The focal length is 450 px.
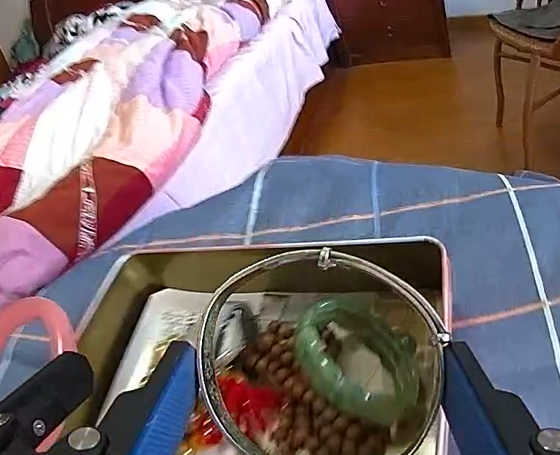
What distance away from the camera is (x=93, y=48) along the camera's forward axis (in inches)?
50.71

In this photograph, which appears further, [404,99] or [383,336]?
[404,99]

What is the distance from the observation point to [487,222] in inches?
10.00

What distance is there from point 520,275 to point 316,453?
144mm

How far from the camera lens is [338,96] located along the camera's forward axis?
1.807m

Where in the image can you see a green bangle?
(354, 372)

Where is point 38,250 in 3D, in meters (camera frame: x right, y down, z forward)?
(-0.331, 0.031, 0.552)

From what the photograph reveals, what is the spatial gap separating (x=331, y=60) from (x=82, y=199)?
1649 mm

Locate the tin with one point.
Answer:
(281, 252)

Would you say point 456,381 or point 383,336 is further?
point 383,336

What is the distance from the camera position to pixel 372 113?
5.386ft

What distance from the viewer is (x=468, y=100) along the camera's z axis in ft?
5.014

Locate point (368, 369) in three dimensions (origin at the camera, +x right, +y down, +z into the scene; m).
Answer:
(0.042, 0.068, 0.206)

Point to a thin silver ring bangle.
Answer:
(231, 445)

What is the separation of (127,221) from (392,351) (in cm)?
57.1

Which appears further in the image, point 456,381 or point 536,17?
point 536,17

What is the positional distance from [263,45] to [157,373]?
1300 millimetres

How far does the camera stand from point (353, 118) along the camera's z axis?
5.392 feet

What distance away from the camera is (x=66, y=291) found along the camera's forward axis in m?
0.329

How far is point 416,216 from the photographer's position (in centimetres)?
27.8
